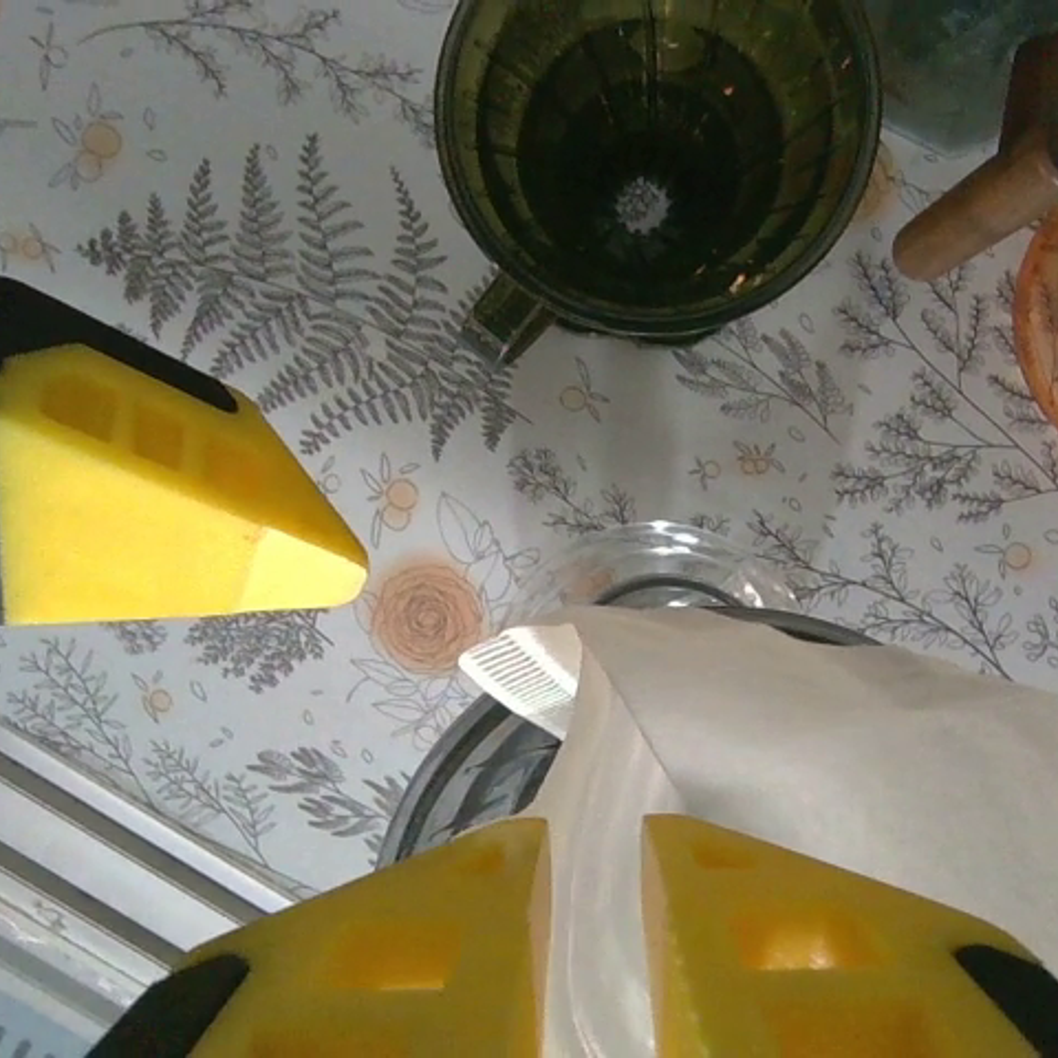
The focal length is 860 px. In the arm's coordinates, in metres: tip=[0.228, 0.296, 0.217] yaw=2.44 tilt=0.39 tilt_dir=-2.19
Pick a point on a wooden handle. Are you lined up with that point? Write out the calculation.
Wooden handle: pixel (999, 166)
Going straight down, the gripper lands at: (599, 806)
Error right in the image ≈ 0.098 m
Error up in the image ≈ 0.117 m
Image right, in the arm's axes = (cos(yaw), sin(yaw)) = (cos(2.44), sin(2.44)) = (-0.764, 0.645)
Image up, in the arm's axes = (-sin(yaw), cos(yaw)) = (-0.645, -0.764)
Move = error right · image right + error up · image up = 0.098 · (-0.764, 0.645) + 0.117 · (-0.645, -0.764) = (-0.150, -0.026) m
Goal = tip + move = (0.228, 0.296) + (-0.150, -0.026) = (0.078, 0.270) m
Distance to move = √((-0.150)² + (-0.026)²) = 0.152 m
Lined up (within 0.02 m)? 0.152 ≥ 0.02, so no
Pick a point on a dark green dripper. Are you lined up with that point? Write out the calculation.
Dark green dripper: pixel (646, 155)
Going straight down, the gripper lands at: (599, 806)
Error right in the image ≈ 0.015 m
Error up in the image ≈ 0.146 m
Image right, in the arm's axes = (cos(yaw), sin(yaw)) = (cos(2.44), sin(2.44)) = (-0.764, 0.645)
Image up, in the arm's axes = (-sin(yaw), cos(yaw)) = (-0.645, -0.764)
Move = error right · image right + error up · image up = 0.015 · (-0.764, 0.645) + 0.146 · (-0.645, -0.764) = (-0.106, -0.102) m
Goal = tip + move = (0.228, 0.296) + (-0.106, -0.102) = (0.122, 0.194) m
Distance to move = √((-0.106)² + (-0.102)²) = 0.147 m
Lined up (within 0.02 m)? 0.147 ≥ 0.02, so no
